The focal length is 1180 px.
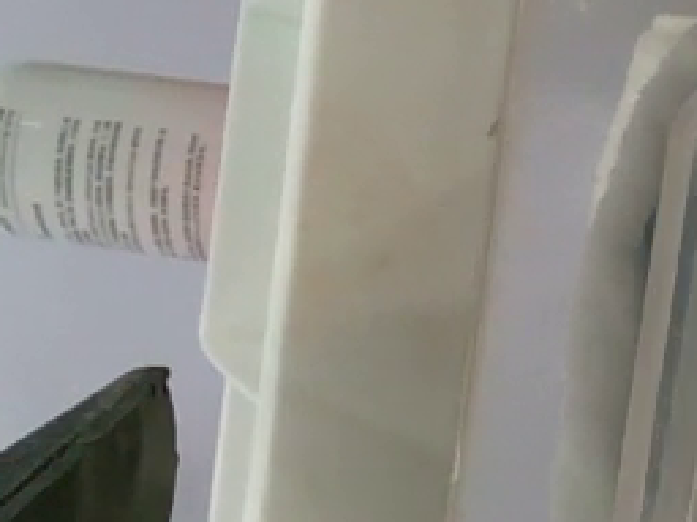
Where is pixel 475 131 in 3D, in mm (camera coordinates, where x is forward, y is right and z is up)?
(156, 17, 17)

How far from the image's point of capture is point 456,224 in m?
0.157

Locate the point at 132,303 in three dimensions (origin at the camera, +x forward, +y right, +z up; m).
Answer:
(0.575, -0.102, -0.020)

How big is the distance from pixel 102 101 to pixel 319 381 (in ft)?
0.479

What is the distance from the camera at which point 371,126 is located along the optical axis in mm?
158

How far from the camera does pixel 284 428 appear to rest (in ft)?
0.534

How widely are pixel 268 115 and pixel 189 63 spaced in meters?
0.347

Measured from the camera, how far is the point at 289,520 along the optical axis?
0.164 m

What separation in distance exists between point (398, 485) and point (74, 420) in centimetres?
5.2

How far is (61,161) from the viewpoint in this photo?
0.285 m

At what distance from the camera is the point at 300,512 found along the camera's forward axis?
164 millimetres

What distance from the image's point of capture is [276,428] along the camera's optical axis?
6.41 inches

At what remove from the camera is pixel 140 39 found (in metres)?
0.555

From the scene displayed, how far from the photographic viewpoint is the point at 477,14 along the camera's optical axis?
0.508 ft

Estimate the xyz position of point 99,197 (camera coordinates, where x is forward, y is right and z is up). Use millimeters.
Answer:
(285, -58, 15)
